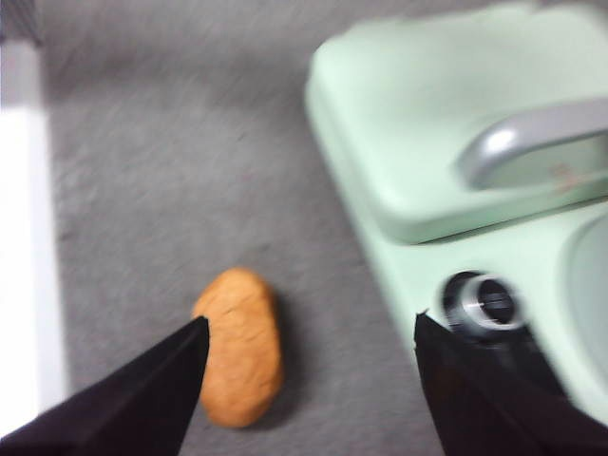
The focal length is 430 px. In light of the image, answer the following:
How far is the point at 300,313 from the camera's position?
0.303 m

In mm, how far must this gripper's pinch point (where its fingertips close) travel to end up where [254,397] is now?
135

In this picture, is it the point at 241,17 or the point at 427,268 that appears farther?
the point at 241,17

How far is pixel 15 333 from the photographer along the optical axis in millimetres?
283

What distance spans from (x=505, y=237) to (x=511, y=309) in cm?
6.0

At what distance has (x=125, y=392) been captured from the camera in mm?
81

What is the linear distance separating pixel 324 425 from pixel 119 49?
1.252ft

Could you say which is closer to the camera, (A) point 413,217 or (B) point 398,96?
(A) point 413,217

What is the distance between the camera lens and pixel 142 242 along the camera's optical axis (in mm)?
320

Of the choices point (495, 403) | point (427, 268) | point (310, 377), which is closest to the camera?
point (495, 403)

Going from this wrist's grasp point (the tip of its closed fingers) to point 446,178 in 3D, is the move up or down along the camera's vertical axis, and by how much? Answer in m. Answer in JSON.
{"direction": "up", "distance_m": 0.059}

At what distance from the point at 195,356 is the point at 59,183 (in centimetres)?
29.4

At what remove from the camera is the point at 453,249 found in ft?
0.884

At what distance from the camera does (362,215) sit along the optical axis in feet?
0.927

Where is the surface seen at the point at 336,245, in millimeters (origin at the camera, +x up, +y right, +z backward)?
(-15, 19, -330)

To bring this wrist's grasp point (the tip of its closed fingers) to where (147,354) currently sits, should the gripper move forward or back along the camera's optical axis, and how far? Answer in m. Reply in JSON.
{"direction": "back", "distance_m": 0.026}

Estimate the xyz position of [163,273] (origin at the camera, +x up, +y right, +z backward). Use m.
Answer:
(-0.034, -0.107, -0.310)

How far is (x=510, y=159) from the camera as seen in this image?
0.234 metres

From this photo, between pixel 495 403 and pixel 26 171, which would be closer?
pixel 495 403

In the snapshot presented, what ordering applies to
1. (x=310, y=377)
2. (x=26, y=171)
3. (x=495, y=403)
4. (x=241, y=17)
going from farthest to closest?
(x=241, y=17)
(x=26, y=171)
(x=310, y=377)
(x=495, y=403)

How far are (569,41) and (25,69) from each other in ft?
1.526

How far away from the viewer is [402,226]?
0.254 meters

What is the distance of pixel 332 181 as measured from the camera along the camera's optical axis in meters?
0.359

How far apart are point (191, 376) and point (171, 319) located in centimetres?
20.1

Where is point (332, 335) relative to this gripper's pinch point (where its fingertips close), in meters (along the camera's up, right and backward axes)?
(-0.046, 0.013, -0.174)

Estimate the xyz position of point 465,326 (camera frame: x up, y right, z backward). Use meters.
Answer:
(-0.056, 0.086, -0.240)

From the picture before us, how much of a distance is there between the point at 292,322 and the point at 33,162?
0.246 m
